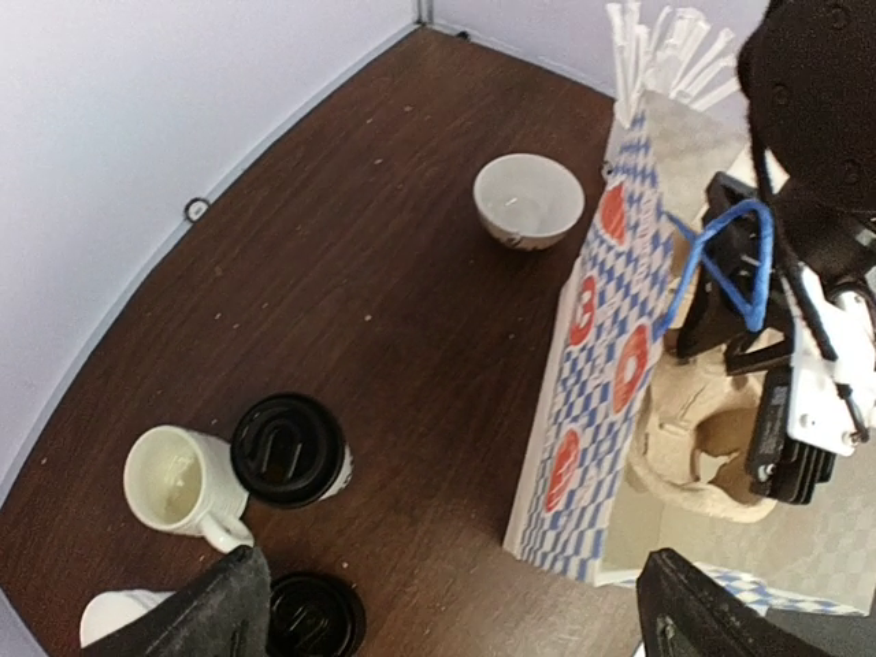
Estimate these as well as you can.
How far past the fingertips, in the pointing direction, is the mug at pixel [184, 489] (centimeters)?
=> 23.9 cm.
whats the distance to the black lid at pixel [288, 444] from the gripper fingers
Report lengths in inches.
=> 9.8 in.
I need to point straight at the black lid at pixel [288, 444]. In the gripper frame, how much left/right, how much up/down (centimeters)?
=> 12.0 cm to the left and 10.9 cm down.
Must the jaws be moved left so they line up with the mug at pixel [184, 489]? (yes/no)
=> Yes.
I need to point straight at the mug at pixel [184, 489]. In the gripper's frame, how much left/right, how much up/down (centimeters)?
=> 27.7 cm to the left and 21.7 cm down.
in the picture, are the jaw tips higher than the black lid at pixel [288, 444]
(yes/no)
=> No.
